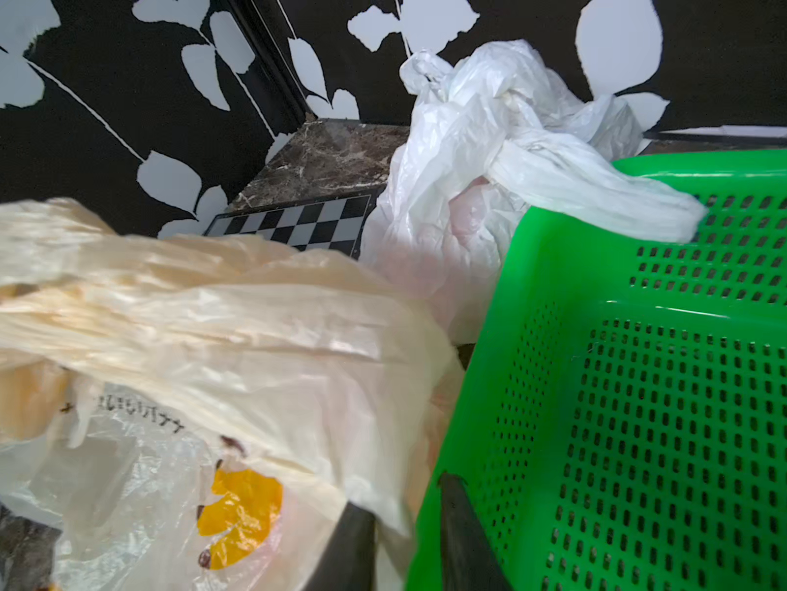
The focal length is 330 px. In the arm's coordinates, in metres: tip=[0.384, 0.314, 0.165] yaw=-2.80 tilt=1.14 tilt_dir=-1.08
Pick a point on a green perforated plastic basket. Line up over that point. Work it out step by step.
Green perforated plastic basket: pixel (662, 444)
Where the gripper would land: (482, 540)
Offset right in the image: about 0.113 m
Offset up in the image: about 0.044 m
Image right, in the arm's axes = (cos(yaw), sin(yaw)) = (cos(-2.80), sin(-2.80)) = (-0.942, -0.335)
Image up, in the arm's axes = (-sin(yaw), cos(yaw)) = (0.335, -0.942)
Move = offset right * image right + offset up * image up = 0.113 * (-0.942, -0.335) + 0.044 * (0.335, -0.942) = (-0.092, -0.079) m
New position = tip + move = (0.384, 0.314) + (-0.092, -0.079) = (0.292, 0.235) m
Length of the move = sqrt((-0.092)^2 + (-0.079)^2) = 0.121 m
Lined up already (within 0.02 m)? 0.121 >= 0.02, so no
